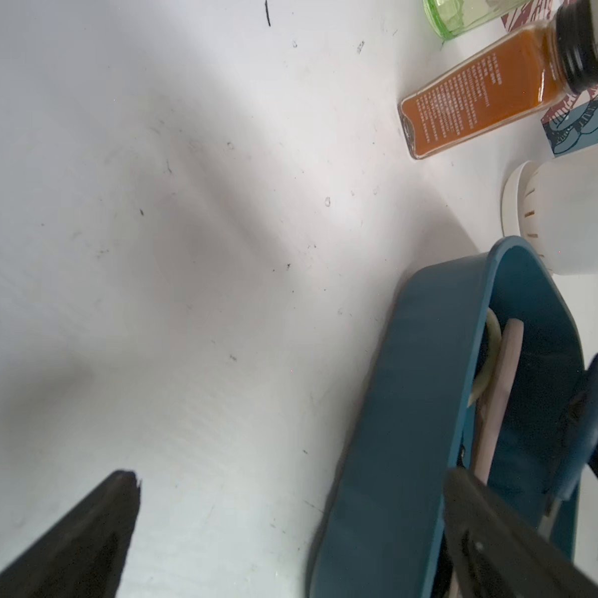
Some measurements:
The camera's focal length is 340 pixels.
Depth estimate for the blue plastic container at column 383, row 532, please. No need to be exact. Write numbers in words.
one hundred forty-four millimetres
